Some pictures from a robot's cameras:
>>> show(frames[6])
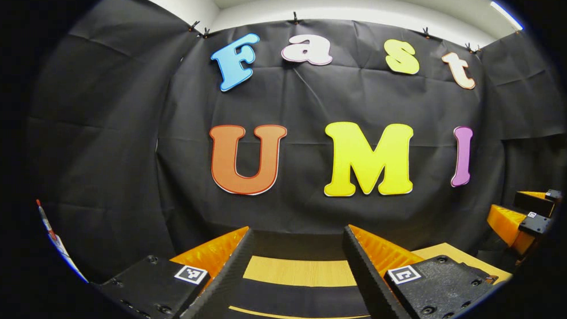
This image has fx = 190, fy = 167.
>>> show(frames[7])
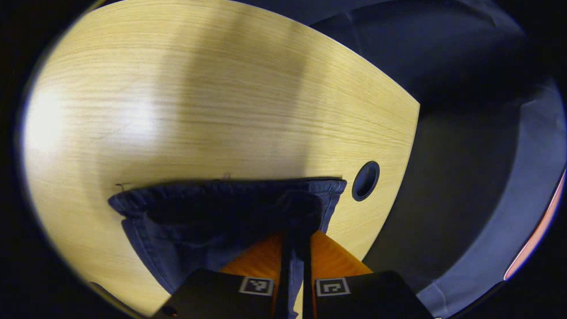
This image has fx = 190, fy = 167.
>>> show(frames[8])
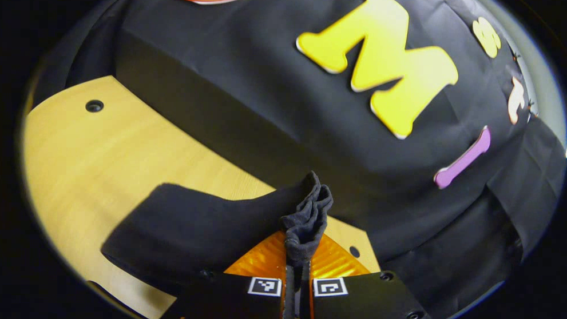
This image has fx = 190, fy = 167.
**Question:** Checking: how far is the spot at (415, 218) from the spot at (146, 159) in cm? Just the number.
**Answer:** 80.5

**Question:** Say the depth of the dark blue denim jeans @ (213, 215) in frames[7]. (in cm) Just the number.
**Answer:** 11.1

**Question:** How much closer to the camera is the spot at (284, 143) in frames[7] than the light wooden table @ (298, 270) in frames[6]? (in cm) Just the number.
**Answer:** 48.7

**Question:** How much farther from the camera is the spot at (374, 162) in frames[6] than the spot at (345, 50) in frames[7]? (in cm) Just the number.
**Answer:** 49.6

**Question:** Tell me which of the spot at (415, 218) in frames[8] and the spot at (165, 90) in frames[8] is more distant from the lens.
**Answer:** spot at (415, 218) in frames[8]

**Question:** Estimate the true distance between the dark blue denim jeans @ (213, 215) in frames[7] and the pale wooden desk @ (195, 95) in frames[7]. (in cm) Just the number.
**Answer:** 8.5

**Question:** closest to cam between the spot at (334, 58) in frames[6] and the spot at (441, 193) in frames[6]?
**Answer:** spot at (441, 193) in frames[6]

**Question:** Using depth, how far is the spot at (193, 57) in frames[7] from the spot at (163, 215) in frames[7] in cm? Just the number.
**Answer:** 10.7

